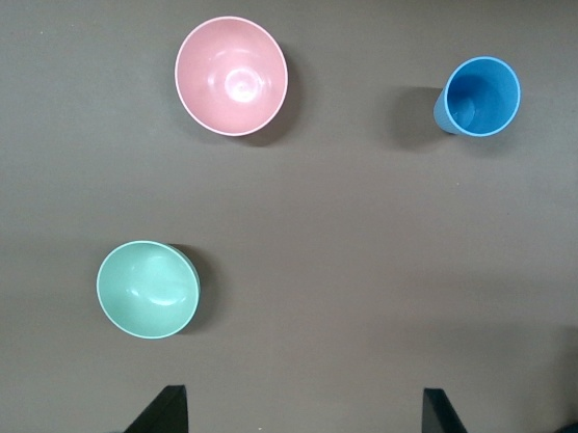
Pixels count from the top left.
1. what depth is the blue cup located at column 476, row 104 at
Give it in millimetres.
528 millimetres
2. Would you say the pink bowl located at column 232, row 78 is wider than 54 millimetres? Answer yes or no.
Yes
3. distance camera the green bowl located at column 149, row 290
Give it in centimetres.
58.2 centimetres
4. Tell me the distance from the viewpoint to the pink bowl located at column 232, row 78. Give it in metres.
0.520 metres
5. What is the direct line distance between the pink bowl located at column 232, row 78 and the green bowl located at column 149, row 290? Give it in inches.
12.6 inches
